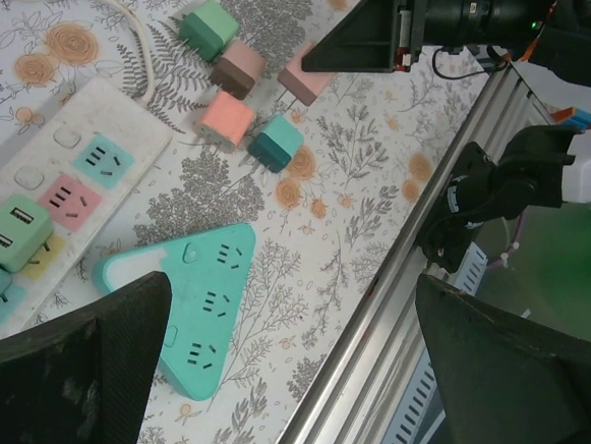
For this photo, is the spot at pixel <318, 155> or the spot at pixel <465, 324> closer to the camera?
the spot at pixel <465, 324>

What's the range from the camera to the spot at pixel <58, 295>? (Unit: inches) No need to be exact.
12 in

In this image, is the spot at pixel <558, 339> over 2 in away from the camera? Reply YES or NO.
YES

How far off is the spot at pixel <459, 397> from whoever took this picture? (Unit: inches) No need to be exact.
4 in

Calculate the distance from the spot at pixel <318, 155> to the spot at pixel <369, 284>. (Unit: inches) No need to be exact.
6 in

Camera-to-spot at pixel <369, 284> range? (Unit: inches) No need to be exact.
18 in

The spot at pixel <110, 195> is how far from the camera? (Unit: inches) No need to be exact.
12 in

